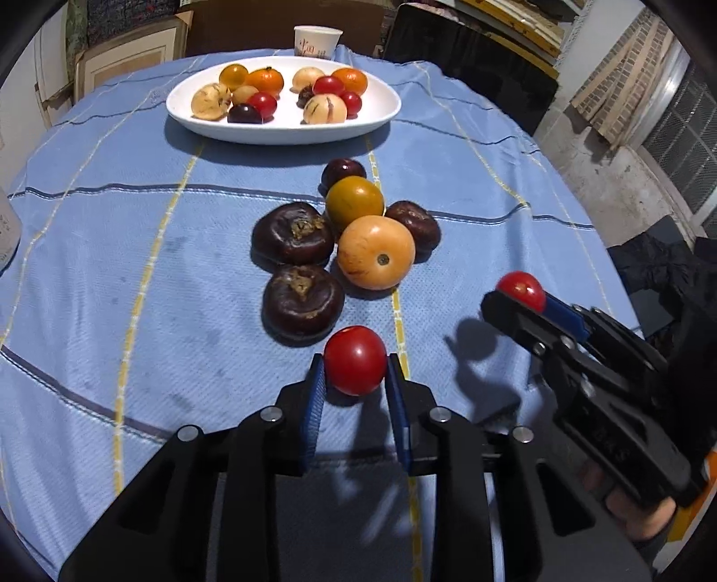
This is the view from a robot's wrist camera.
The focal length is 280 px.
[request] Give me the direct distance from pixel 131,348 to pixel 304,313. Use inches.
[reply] ~4.1 inches
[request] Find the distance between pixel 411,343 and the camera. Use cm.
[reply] ~15.6 centimetres
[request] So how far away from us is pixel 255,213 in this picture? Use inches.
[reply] ~6.8 inches
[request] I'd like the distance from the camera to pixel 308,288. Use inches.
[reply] ~5.3 inches
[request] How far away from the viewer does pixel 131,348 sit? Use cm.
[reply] ~11.4 centimetres
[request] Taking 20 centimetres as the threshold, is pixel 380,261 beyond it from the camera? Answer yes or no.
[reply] No
